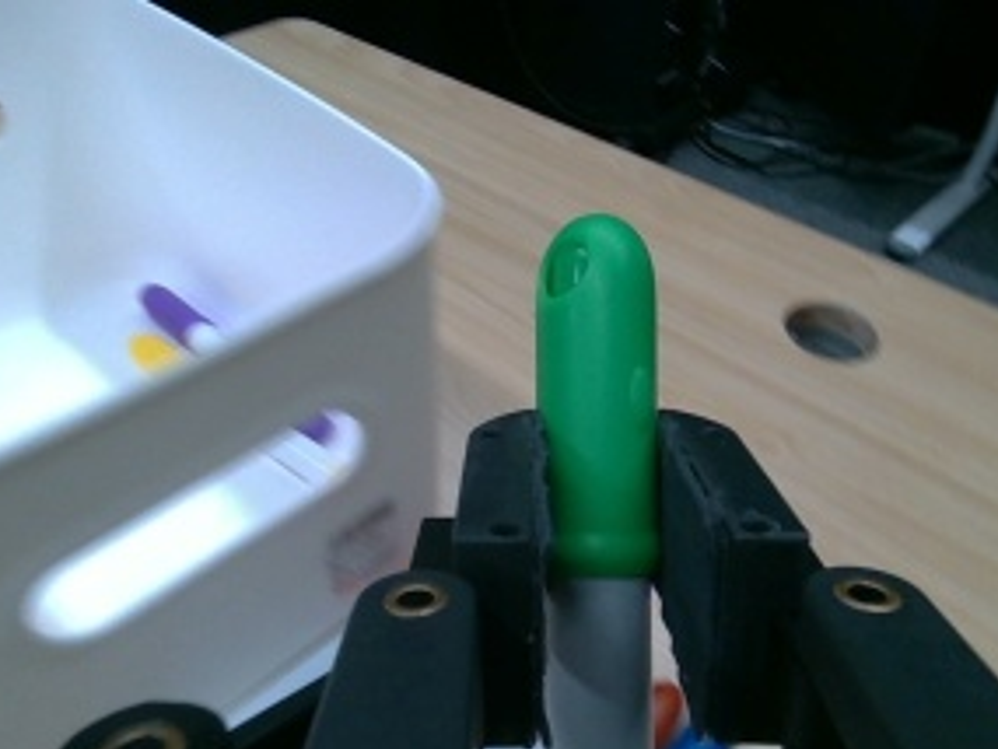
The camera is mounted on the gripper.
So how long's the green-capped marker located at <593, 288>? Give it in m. 0.046 m
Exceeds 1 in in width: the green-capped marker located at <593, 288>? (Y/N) N
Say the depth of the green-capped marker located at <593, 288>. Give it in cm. 9.6 cm
